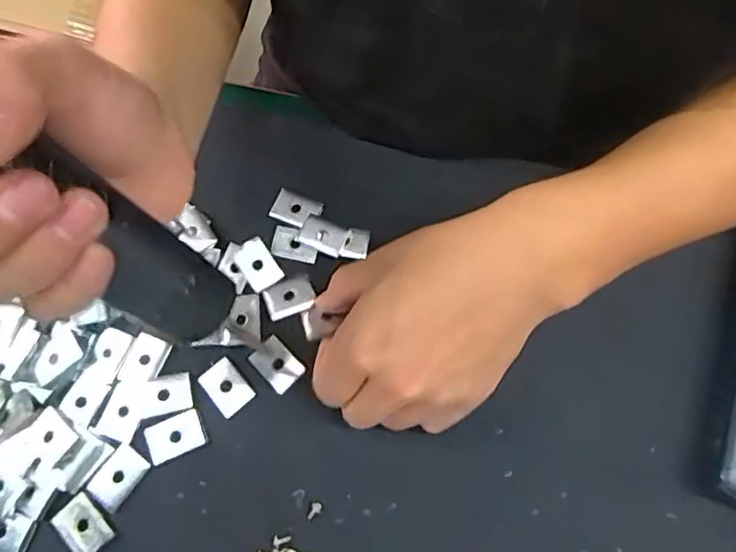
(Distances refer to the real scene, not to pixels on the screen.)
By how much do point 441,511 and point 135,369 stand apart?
18.2cm

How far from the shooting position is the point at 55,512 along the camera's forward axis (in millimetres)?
318

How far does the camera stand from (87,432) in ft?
1.075

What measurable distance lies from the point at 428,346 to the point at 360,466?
3.87 inches

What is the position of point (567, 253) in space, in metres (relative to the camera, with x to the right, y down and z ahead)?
(0.088, -0.011, 0.257)

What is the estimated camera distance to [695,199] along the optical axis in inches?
10.52

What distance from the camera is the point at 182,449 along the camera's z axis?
32.6 cm

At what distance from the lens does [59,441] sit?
320 millimetres

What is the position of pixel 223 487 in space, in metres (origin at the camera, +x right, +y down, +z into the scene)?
(-0.075, 0.109, 0.324)

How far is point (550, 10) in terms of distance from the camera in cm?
22.7

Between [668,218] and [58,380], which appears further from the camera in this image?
[58,380]

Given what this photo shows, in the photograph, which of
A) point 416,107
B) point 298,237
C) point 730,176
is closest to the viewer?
point 730,176

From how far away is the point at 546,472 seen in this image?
0.326 m

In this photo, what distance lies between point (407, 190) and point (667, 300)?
166mm

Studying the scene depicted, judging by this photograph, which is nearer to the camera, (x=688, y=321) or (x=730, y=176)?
(x=730, y=176)

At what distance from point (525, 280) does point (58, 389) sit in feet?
0.843

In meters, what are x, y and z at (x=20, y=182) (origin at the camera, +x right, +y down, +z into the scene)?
(-0.096, -0.026, 0.164)

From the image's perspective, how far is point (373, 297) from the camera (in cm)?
27.5

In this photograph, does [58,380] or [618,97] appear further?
[58,380]

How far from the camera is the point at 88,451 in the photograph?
0.325 meters

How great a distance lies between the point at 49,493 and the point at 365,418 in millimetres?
170

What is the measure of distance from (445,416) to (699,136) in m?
0.177

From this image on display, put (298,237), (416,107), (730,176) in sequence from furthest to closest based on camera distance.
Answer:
(298,237) > (416,107) > (730,176)
